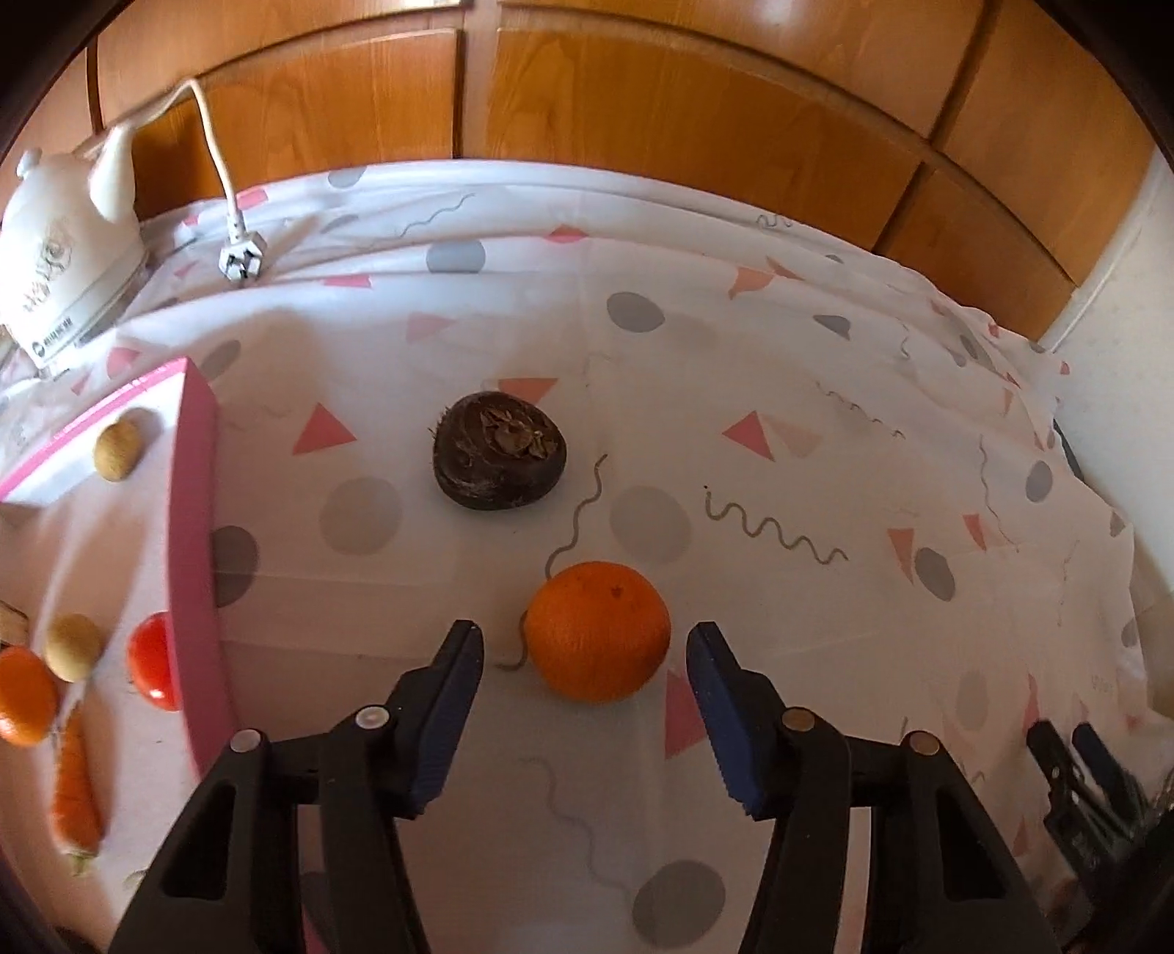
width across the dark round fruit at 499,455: 0.04 meters
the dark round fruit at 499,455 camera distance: 0.14 meters
